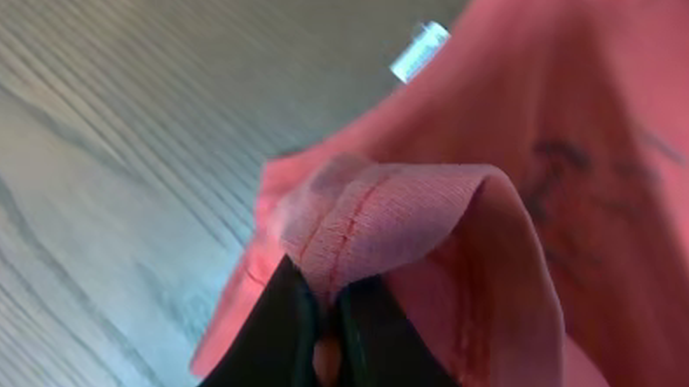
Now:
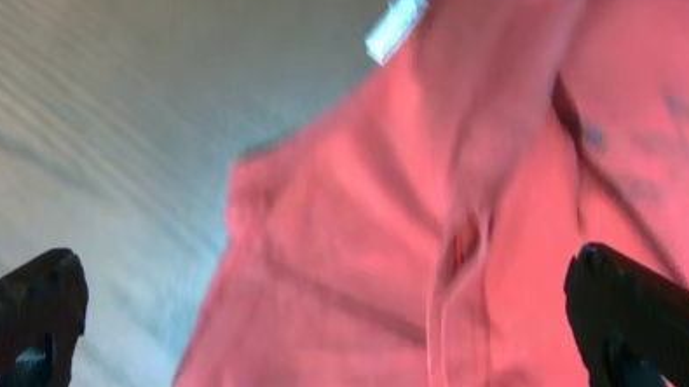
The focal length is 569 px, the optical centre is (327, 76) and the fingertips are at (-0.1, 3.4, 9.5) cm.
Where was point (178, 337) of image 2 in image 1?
[196, 320]
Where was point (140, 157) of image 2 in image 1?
[182, 151]
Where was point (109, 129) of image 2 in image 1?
[156, 124]
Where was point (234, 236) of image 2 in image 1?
[260, 227]
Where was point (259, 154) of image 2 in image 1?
[290, 154]
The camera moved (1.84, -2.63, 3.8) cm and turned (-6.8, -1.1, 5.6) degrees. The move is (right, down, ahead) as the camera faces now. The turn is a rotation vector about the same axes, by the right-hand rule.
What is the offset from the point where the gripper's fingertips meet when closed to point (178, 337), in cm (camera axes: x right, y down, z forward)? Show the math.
Same point in image 1: (196, 320)
Lens distortion: small
With the camera's turn undone = (196, 320) rotated by (6.8, 1.1, -5.6) degrees = (233, 253)
Disparity in y = 253 - 337 = -84 px
Pixels from centre = 253 - 76 = 177 px
Depth = (focal length × move down - pixels from centre × move ahead) / disparity = (569 × (-2.63) - 177 × 3.8) / (-84) = (-1496.47 - 672.6) / (-84) = -2169.07 / (-84) = 25.8 cm
Right of the camera ≈ -6.8 cm
Down from the camera ≈ 12.0 cm
Offset = (right, down, depth) - fingertips = (-6.8, 12.0, 25.8) - (-0.1, 3.4, 9.5) = (-6.7, 8.6, 16.3) cm
Would closing now pinch that exact spot? no
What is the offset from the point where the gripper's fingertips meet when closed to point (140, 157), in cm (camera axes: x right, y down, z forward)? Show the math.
Same point in image 1: (182, 151)
Lens distortion: small
With the camera's turn undone = (182, 151) rotated by (6.8, 1.1, -5.6) degrees = (200, 96)
Disparity in y = 96 - 157 = -61 px
Pixels from centre = 96 - 76 = 20 px
Depth = (focal length × move down - pixels from centre × move ahead) / disparity = (569 × (-2.63) - 20 × 3.8) / (-61) = (-1496.47 - 76) / (-61) = -1572.47 / (-61) = 25.8 cm
Right of the camera = (x - centre x) × depth / focal length = (140 - 327) × 25.8 / 569 = -8.5 cm
Down from the camera = (y - centre y) × depth / focal length = (157 - 76) × 25.8 / 569 = 3.7 cm
Offset = (right, down, depth) - fingertips = (-8.5, 3.7, 25.8) - (-0.1, 3.4, 9.5) = (-8.4, 0.3, 16.3) cm
Would closing now pinch that exact spot? no
